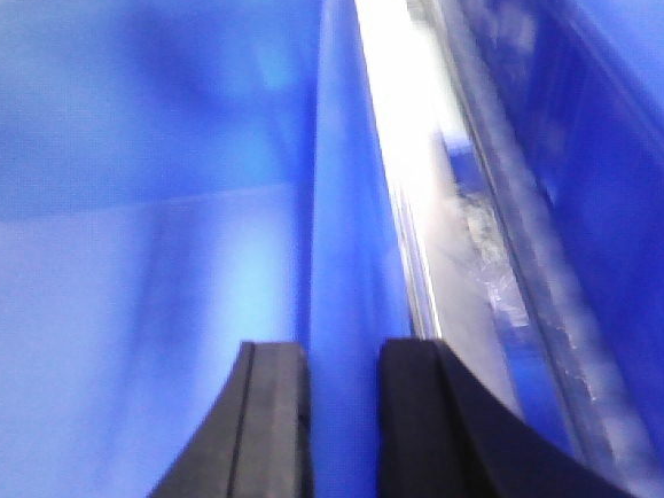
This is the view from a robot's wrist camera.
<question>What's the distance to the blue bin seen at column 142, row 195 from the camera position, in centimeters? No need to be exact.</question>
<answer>39 centimeters</answer>
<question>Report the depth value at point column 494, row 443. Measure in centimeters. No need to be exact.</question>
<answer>8 centimeters</answer>
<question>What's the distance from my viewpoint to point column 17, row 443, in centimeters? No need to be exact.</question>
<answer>31 centimeters</answer>
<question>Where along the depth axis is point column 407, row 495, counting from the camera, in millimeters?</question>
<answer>81 millimeters</answer>
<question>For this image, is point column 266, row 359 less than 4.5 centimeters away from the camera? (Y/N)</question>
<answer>N</answer>
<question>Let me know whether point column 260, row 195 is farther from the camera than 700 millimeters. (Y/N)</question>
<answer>N</answer>
